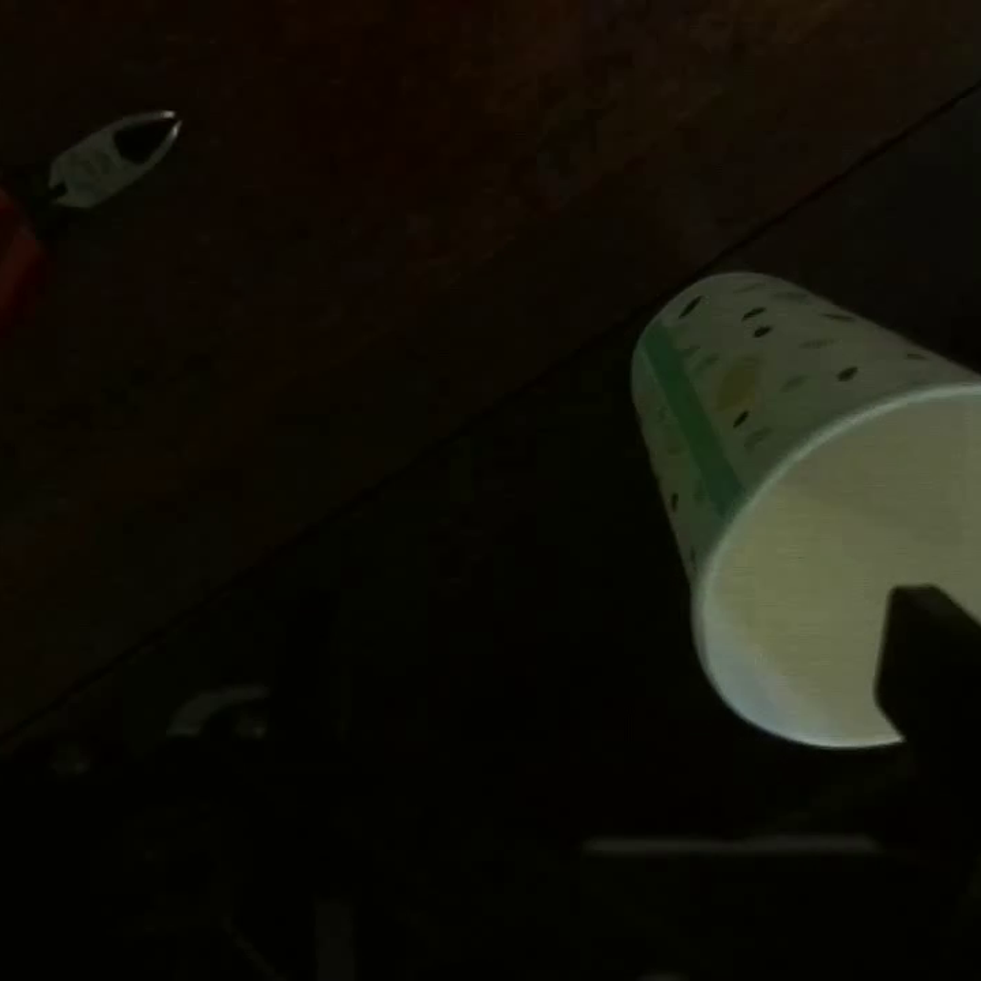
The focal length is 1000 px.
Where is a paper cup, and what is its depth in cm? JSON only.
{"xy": [872, 472], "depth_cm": 25.7}
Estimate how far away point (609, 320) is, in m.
0.291
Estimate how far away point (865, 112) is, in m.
0.266
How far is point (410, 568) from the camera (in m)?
0.329
